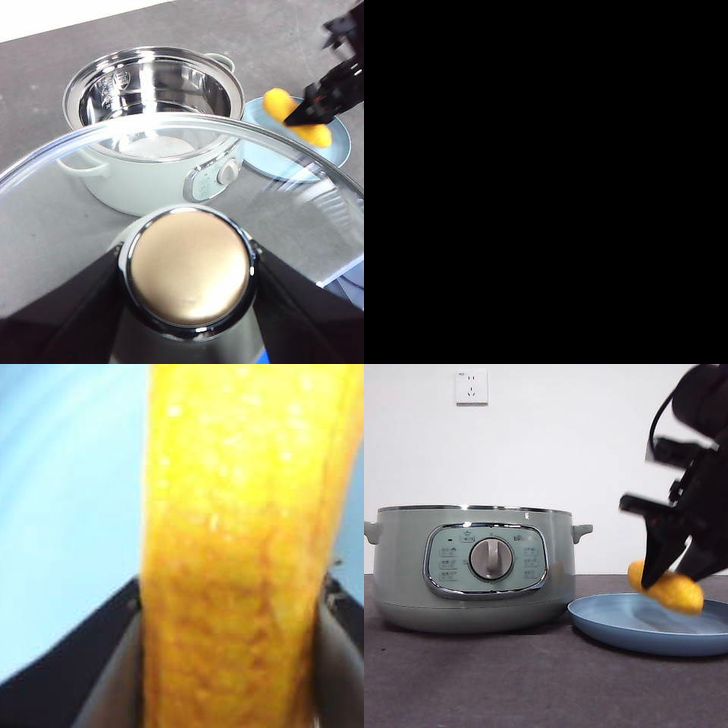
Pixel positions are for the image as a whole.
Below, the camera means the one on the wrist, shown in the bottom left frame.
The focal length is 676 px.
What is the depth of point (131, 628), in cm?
10.7
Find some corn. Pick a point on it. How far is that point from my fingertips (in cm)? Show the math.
Where the fingertips would meet: pixel (229, 593), depth ≈ 13.4 cm
Corn: pixel (249, 540), depth ≈ 10.2 cm
Forward = object depth - fingertip depth = 10.2 - 13.4 = -3.2 cm
Right of the fingertips ≈ 0.3 cm
Down from the fingertips ≈ -1.4 cm
Total distance = √(forward² + right² + down²) = √((-3.2)² + 0.3² + (-1.4)²) = 3.5 cm
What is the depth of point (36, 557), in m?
0.187
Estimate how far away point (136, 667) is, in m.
0.113
